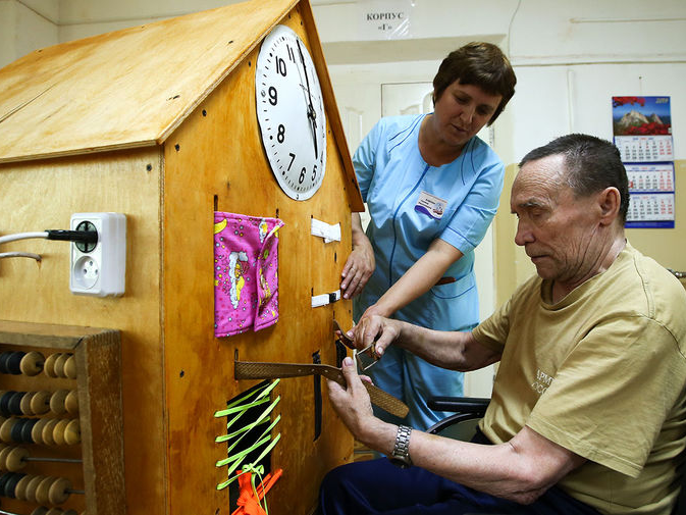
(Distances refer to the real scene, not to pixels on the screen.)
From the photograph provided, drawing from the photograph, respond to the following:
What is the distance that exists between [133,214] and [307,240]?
533 mm

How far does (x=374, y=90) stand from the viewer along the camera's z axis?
3069mm

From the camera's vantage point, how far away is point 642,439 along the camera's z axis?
786 mm

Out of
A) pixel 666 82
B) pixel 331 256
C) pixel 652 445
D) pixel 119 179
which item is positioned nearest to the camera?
pixel 119 179

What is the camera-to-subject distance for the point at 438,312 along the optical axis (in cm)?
164

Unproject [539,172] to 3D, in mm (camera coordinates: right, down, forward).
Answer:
(461, -198, 986)

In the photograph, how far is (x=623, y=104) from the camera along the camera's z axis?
108 inches

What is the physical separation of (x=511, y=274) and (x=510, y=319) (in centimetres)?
172

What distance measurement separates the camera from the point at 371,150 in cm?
169

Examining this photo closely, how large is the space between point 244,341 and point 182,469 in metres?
0.24

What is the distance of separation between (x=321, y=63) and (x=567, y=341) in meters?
0.96

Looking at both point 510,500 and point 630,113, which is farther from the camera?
point 630,113

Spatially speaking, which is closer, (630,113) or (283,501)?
(283,501)

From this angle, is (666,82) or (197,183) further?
(666,82)

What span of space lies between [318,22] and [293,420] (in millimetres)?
2703

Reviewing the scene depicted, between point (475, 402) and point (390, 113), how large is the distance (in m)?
2.30

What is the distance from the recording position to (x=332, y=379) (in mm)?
1028

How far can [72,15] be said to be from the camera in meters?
3.19

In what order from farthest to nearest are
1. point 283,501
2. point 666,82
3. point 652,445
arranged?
1. point 666,82
2. point 283,501
3. point 652,445

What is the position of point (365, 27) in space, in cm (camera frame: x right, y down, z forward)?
(15, -152, 288)

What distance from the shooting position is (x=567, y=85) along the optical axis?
277 centimetres

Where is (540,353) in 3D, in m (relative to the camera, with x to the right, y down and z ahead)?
(0.48, 0.23, 1.03)

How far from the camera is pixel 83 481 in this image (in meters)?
0.74
